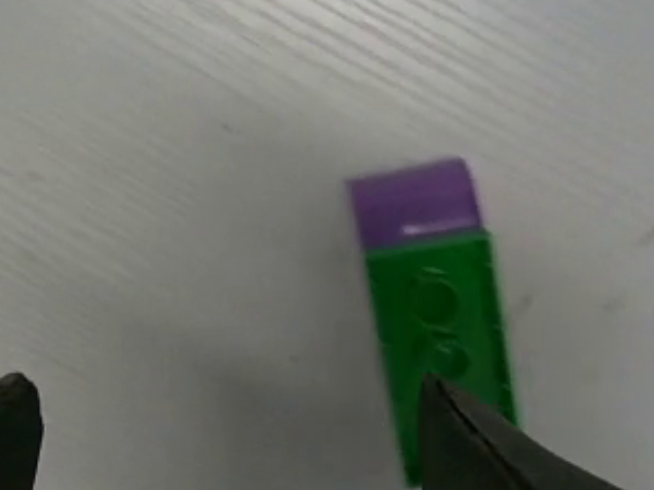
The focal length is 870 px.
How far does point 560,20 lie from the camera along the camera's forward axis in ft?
0.777

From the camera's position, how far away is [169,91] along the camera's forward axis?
23.8 cm

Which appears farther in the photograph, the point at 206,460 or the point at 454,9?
the point at 206,460

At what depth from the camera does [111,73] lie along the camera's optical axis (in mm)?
237

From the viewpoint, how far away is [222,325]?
0.250 meters

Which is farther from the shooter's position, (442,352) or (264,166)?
(264,166)

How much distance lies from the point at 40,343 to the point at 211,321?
2.03 inches

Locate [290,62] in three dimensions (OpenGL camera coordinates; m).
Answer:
(-0.010, 0.049, -0.237)

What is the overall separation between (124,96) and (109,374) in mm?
81

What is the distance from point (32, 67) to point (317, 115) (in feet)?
0.261

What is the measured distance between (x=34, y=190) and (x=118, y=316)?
0.142ft

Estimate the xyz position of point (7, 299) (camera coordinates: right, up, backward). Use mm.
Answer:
(-94, -16, -248)

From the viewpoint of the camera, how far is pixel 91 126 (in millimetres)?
239

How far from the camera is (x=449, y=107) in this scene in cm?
24.0

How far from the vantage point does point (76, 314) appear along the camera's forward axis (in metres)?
0.249

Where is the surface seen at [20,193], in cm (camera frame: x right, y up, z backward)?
(-8.7, 1.5, -24.2)

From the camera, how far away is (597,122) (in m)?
0.242

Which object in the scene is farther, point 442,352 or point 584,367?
point 584,367

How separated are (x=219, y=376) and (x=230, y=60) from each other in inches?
3.56

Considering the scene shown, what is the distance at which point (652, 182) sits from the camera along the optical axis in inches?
9.64

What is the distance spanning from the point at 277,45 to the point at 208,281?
0.068 metres
